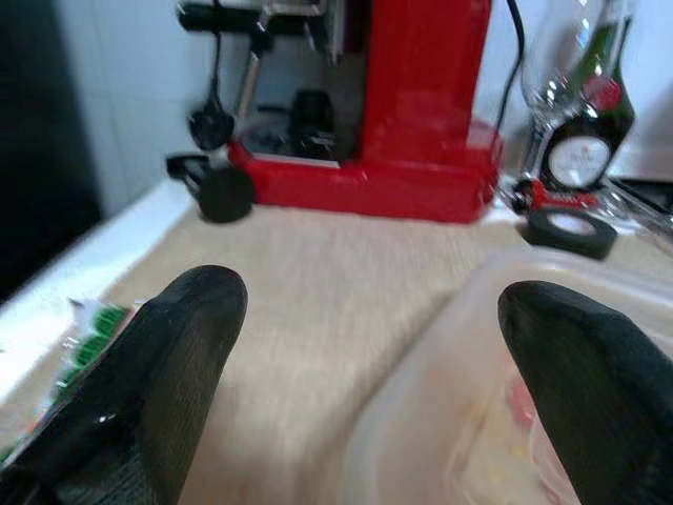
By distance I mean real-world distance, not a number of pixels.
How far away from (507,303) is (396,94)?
11.20 inches

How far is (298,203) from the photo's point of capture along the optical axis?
385 mm

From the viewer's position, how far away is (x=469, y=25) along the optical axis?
32.5 cm

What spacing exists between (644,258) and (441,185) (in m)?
0.179

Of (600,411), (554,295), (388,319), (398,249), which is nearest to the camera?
(600,411)

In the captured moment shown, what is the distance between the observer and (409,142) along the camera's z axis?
36.2cm

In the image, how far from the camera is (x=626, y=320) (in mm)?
75

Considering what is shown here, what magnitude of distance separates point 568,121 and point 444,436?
39.0 centimetres

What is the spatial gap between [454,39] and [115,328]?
308 millimetres

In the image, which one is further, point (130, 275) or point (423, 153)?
point (423, 153)

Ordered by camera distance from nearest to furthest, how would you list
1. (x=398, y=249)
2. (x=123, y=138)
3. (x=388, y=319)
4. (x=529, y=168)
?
(x=388, y=319) < (x=398, y=249) < (x=529, y=168) < (x=123, y=138)

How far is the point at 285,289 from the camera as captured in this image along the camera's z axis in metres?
0.274

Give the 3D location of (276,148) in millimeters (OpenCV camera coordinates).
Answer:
(-62, -102, 421)

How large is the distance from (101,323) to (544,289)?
18.8 cm

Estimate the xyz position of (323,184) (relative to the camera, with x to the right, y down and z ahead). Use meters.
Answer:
(-0.014, -0.059, 0.377)

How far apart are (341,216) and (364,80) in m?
0.115

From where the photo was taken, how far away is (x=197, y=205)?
0.376 meters

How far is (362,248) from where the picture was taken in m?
0.332

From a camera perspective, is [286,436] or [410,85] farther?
[410,85]

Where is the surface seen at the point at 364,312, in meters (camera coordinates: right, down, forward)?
(0.015, 0.036, 0.258)

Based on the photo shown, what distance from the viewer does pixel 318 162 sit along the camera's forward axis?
385 mm

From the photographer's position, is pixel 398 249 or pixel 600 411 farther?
pixel 398 249

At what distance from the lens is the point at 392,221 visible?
1.261ft
